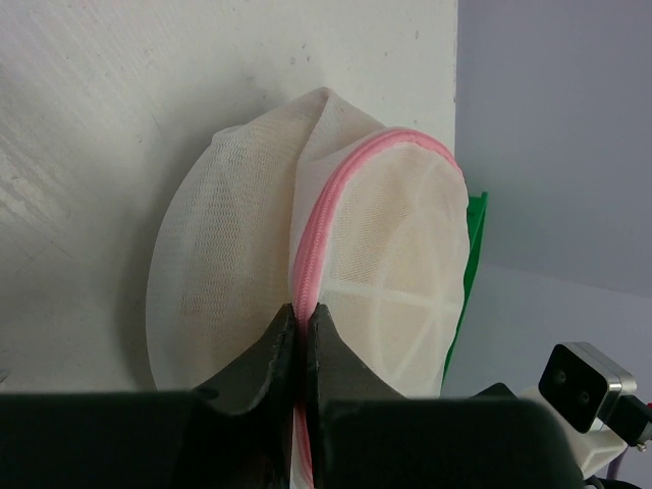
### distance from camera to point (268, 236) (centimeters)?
14.2

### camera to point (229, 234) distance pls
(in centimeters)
14.1

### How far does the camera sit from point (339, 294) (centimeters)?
14.4

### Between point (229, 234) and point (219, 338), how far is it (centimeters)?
3.6

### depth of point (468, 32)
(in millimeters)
549

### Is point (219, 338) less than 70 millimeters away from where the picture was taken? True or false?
false

